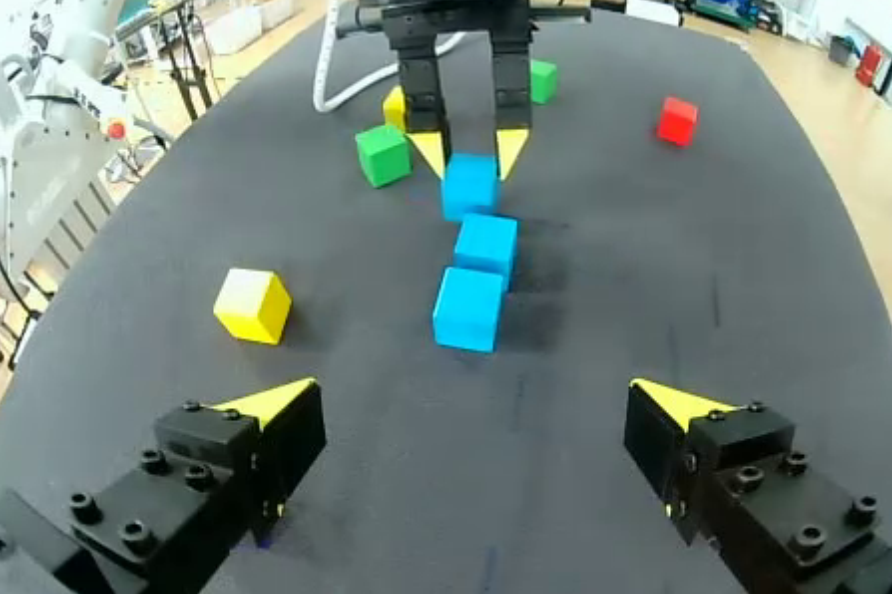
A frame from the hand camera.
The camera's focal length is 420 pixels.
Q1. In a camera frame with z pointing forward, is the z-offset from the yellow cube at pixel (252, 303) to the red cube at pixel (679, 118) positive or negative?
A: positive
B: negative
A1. A: positive

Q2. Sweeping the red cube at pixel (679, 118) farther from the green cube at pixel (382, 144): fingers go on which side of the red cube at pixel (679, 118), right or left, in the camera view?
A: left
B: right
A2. A: left

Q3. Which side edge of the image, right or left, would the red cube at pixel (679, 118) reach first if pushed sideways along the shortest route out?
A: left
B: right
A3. B: right

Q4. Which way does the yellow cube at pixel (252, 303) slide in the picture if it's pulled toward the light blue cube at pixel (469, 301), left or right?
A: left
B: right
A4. B: right

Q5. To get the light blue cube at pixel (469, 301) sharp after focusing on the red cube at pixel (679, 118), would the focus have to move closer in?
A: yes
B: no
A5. A: yes

